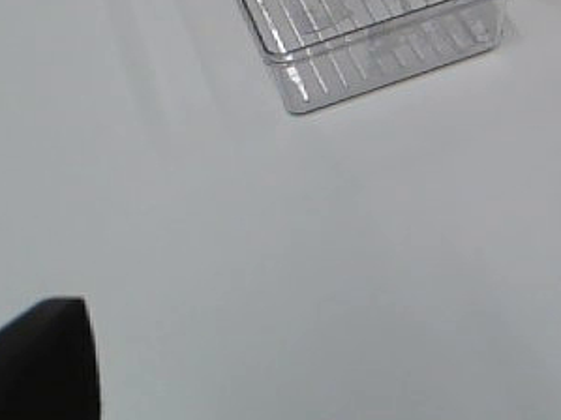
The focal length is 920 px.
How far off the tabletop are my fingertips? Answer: The tips are 24 cm up.
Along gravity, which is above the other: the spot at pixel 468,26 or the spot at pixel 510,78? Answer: It's the spot at pixel 468,26.
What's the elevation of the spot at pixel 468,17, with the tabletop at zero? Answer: It's 3 cm up.
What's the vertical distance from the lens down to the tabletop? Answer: The camera is at 36 cm.
